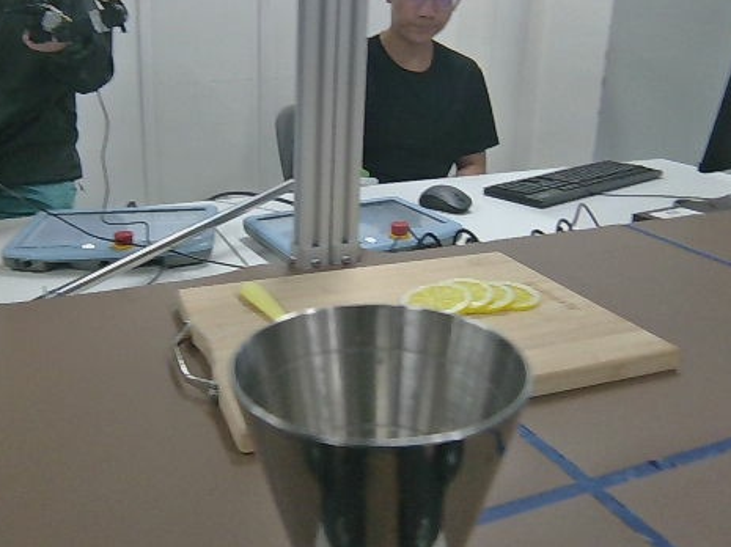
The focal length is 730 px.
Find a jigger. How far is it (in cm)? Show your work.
Position in the image: (395, 491)
Opposite edges: (258, 452), (503, 452)
Apparent size = 503 - 258 = 245 px
Real size ≈ 6.6 cm
Depth = focal length * real size / apparent size = 730 * 6.6 / 245 = 19.7 cm
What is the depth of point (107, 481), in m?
0.397
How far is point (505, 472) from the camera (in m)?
0.403
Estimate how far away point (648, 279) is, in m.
0.678
